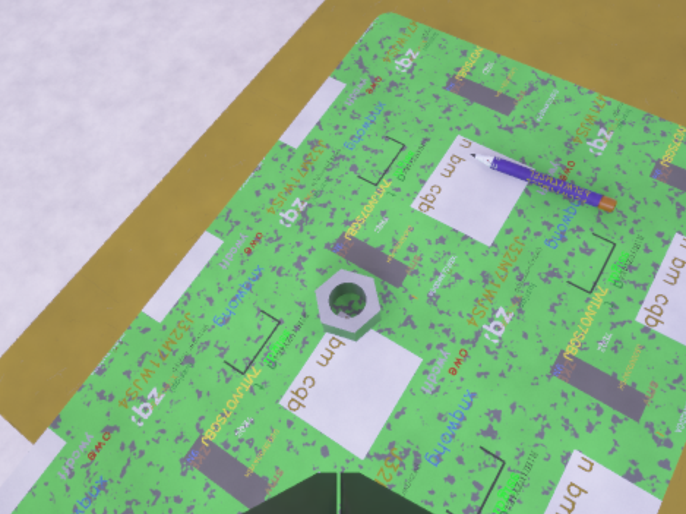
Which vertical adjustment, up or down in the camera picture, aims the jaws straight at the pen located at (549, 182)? Looks like up.
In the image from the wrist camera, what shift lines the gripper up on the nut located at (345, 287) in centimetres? You'd go 0.4 centimeters to the right and 1.5 centimeters up.
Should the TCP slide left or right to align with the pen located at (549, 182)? Right, I think.
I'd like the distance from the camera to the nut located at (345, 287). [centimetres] The nut located at (345, 287) sits about 37.2 centimeters away.
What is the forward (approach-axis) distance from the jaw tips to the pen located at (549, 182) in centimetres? 26.4 centimeters or so.
